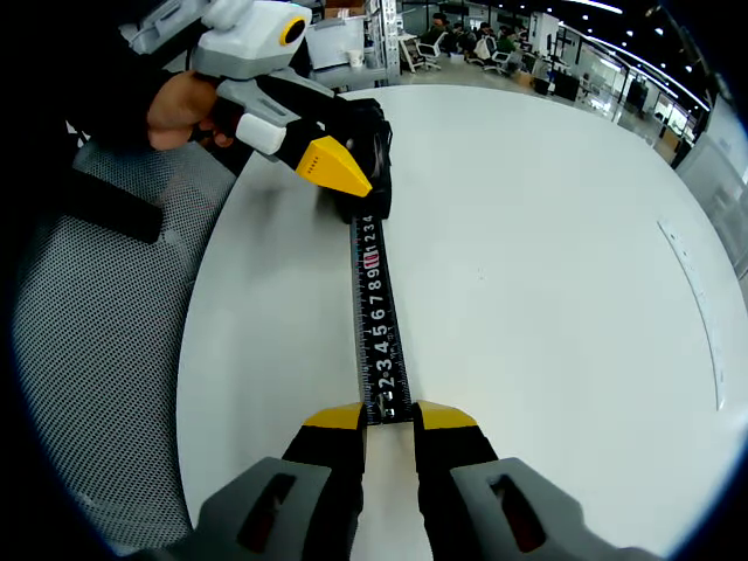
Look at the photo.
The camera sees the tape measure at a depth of 121 mm.
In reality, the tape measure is 23 mm wide.
